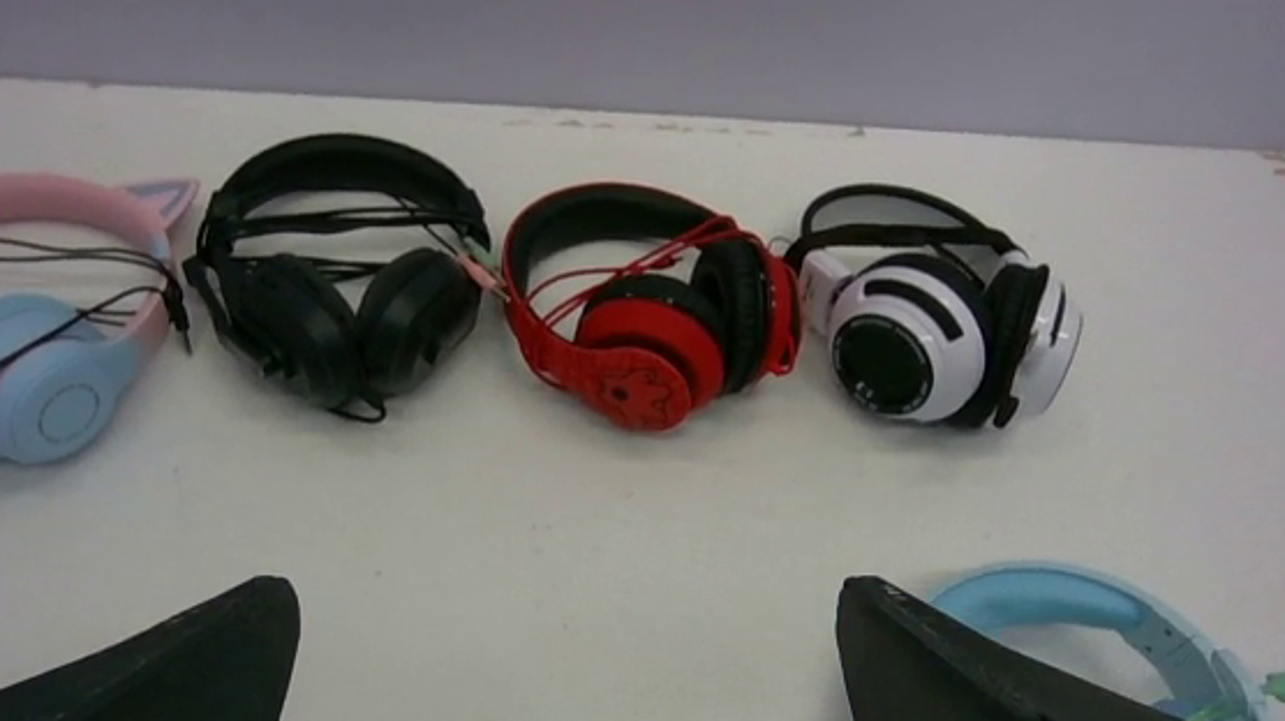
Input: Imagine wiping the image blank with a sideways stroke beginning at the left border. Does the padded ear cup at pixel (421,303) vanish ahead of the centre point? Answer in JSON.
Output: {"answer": "yes"}
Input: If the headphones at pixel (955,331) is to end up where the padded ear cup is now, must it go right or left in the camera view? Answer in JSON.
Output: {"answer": "left"}
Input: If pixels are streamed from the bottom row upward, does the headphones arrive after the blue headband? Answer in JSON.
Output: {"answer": "yes"}
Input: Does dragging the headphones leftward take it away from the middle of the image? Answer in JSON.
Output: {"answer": "no"}
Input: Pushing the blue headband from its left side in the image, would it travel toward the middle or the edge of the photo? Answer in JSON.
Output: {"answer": "the edge"}
